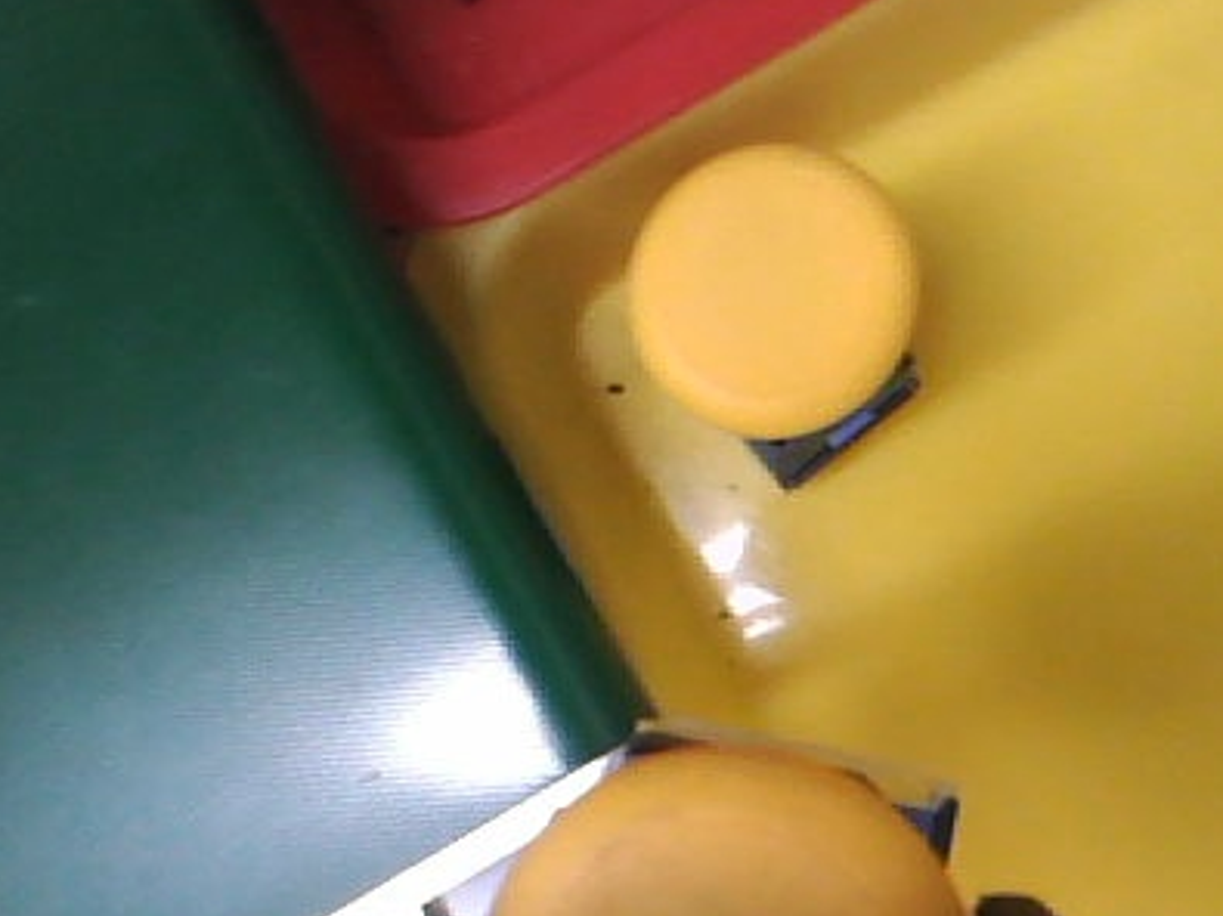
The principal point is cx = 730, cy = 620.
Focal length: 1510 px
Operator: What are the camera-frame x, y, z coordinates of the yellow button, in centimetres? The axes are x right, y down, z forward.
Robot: (0.6, -4.7, 19.9)
